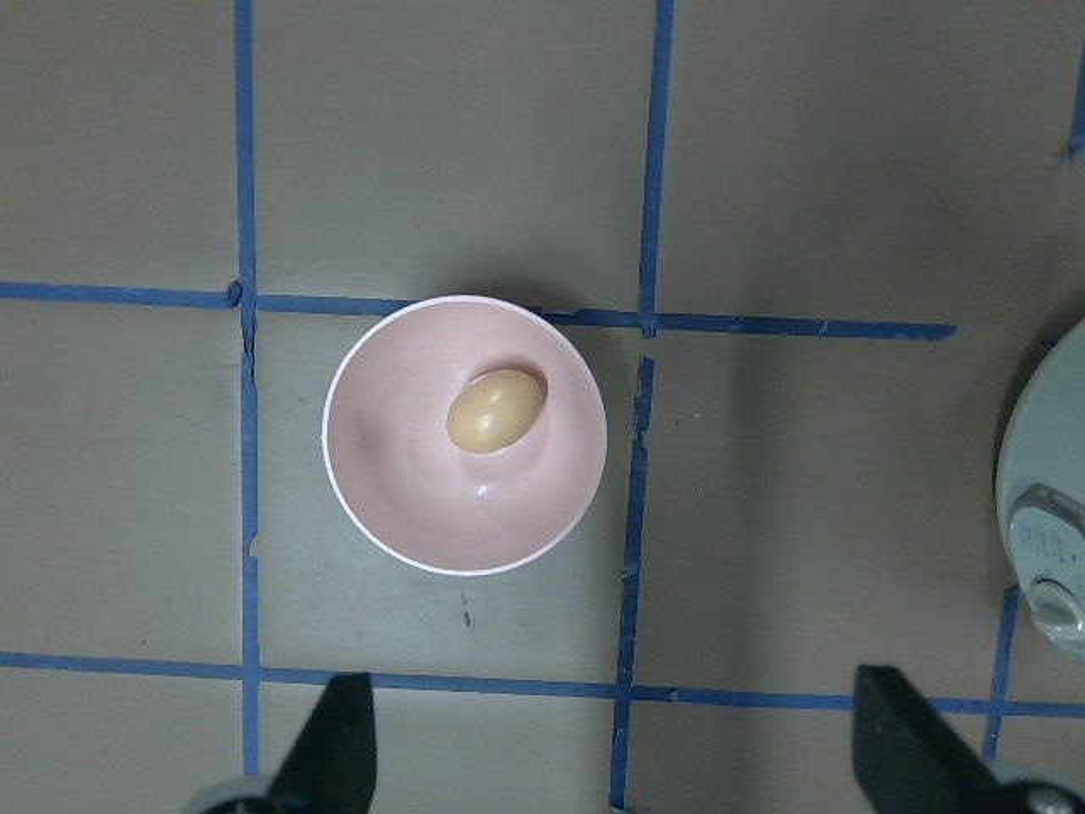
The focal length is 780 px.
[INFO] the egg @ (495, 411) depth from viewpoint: 44.7 cm
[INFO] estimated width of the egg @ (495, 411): 5.9 cm
